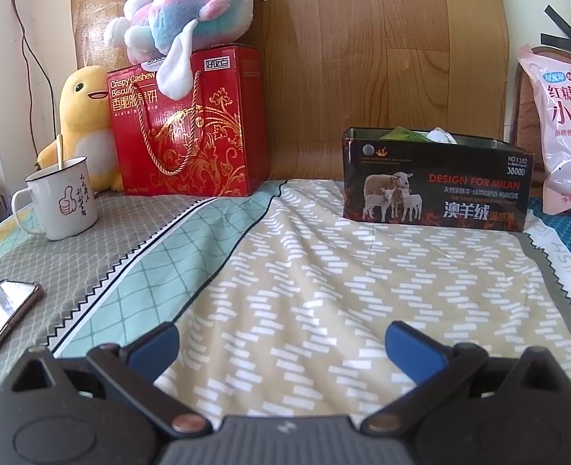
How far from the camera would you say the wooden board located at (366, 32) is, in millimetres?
Roughly 379 millimetres.

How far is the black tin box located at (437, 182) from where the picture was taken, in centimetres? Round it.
Roughly 29 centimetres from the viewpoint.

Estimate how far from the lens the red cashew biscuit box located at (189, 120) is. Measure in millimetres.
Around 393 millimetres.

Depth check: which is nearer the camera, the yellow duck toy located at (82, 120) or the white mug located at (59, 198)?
The white mug is nearer the lens.

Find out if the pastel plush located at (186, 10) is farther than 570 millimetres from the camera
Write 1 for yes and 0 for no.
0

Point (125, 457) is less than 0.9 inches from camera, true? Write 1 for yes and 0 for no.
0

